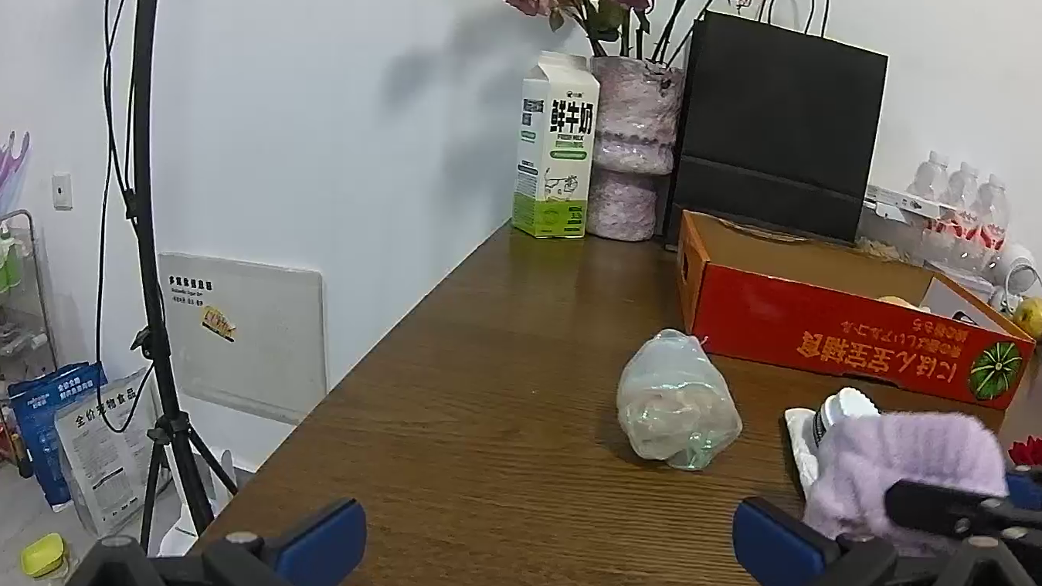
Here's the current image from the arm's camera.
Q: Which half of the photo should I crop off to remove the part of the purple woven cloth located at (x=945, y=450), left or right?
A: right
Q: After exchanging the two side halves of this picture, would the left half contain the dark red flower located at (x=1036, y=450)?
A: yes
